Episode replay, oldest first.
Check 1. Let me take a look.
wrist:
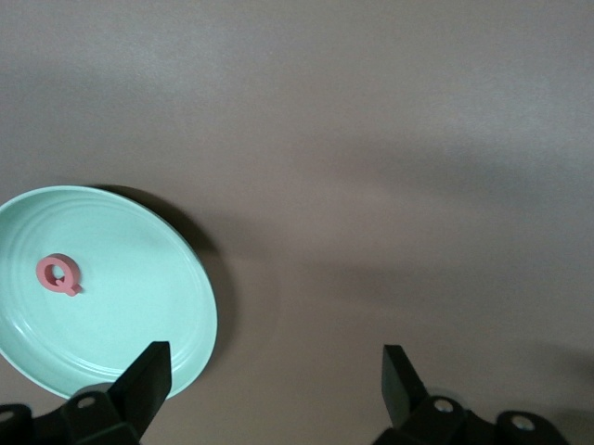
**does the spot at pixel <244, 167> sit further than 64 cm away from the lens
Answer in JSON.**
{"answer": false}

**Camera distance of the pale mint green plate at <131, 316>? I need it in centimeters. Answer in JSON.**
{"answer_cm": 31.0}

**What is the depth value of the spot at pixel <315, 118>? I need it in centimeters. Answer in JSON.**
{"answer_cm": 25.6}

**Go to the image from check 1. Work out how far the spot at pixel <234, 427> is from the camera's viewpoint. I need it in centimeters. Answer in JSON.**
{"answer_cm": 34.7}

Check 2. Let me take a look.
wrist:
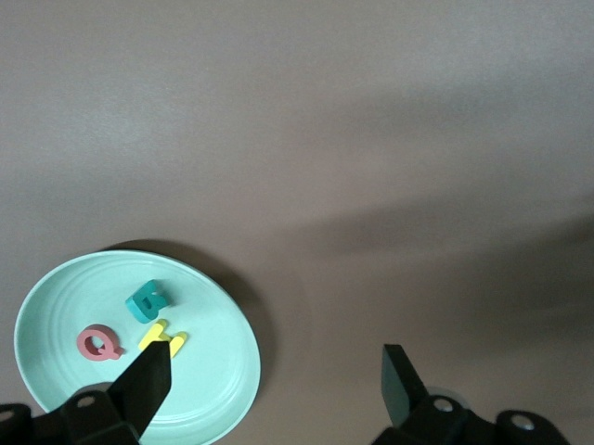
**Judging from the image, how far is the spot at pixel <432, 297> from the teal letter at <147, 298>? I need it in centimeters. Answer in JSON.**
{"answer_cm": 23.3}

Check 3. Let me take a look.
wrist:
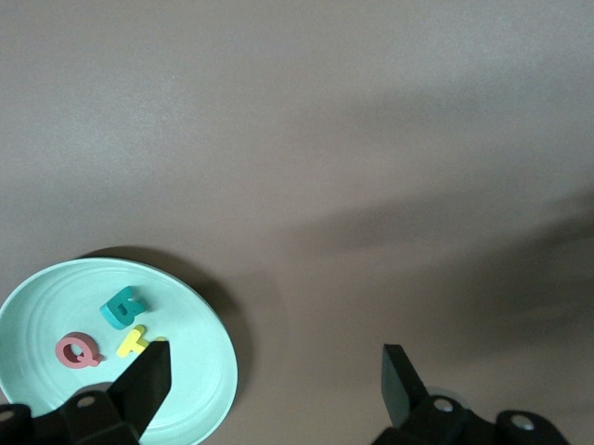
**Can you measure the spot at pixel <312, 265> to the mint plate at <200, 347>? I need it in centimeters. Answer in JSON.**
{"answer_cm": 12.3}

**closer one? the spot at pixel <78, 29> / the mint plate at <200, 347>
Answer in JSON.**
{"answer": "spot at pixel <78, 29>"}

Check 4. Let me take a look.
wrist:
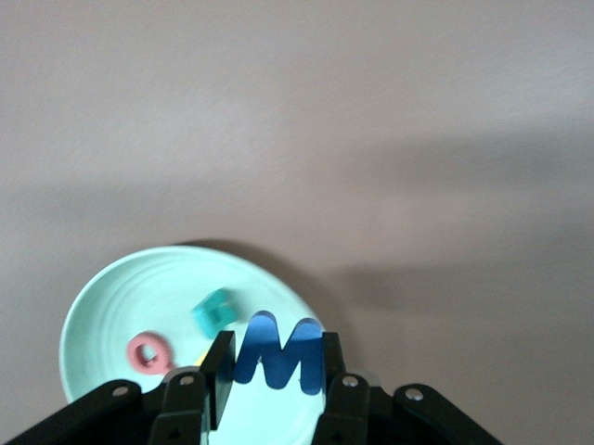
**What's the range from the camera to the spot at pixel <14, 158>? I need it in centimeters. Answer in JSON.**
{"answer_cm": 25.5}

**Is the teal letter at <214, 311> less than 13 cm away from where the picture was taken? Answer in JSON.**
{"answer": false}

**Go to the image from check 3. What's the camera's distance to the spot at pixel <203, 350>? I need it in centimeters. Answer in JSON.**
{"answer_cm": 31.5}

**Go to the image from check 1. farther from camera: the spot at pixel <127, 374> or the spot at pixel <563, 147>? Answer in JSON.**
{"answer": "spot at pixel <563, 147>"}

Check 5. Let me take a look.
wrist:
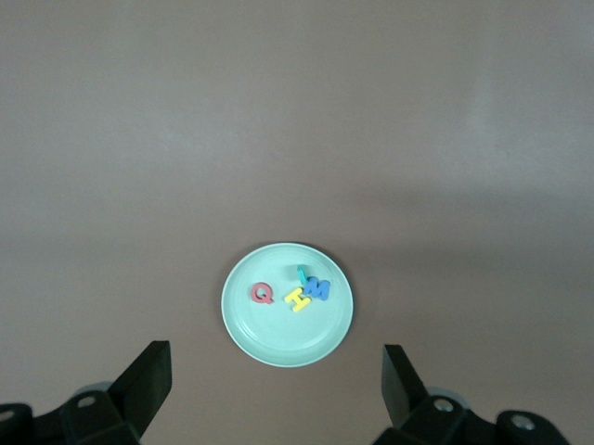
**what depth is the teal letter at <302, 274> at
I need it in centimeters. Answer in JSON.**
{"answer_cm": 52.7}

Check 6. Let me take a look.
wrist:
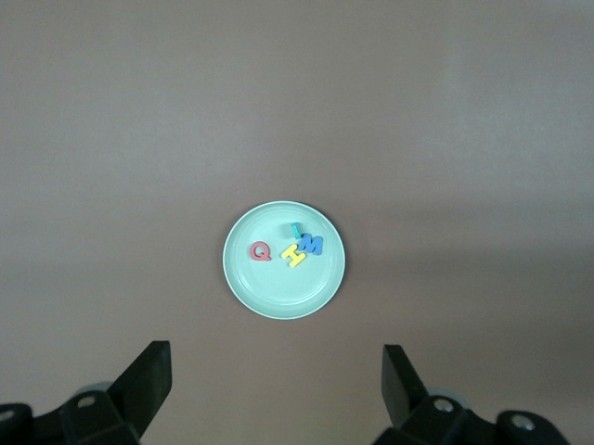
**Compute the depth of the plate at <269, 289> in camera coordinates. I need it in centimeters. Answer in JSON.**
{"answer_cm": 61.9}

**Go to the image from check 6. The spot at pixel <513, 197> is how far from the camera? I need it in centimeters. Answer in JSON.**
{"answer_cm": 59.5}

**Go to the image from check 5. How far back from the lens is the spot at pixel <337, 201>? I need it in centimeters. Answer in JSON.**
{"answer_cm": 54.7}

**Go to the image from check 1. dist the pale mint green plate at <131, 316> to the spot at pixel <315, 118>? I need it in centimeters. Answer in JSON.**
{"answer_cm": 22.7}

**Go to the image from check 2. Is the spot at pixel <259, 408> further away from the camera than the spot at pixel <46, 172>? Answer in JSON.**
{"answer": true}

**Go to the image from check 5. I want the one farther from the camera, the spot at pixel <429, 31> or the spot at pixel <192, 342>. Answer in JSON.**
{"answer": "spot at pixel <192, 342>"}

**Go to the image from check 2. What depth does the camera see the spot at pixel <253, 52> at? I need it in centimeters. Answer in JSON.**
{"answer_cm": 25.0}

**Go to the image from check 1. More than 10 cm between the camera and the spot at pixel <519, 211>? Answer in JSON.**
{"answer": true}

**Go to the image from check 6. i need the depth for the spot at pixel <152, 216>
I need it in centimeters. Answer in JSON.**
{"answer_cm": 60.7}

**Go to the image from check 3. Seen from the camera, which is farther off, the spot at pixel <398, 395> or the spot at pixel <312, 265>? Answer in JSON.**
{"answer": "spot at pixel <312, 265>"}

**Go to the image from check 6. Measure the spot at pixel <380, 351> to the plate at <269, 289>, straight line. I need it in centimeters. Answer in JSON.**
{"answer_cm": 22.8}

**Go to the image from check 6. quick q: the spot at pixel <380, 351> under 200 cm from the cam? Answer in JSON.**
{"answer": true}

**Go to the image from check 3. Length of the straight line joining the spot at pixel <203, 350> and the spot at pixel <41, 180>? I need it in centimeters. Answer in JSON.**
{"answer_cm": 19.0}

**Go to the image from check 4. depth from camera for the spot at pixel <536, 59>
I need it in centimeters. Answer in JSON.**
{"answer_cm": 20.0}

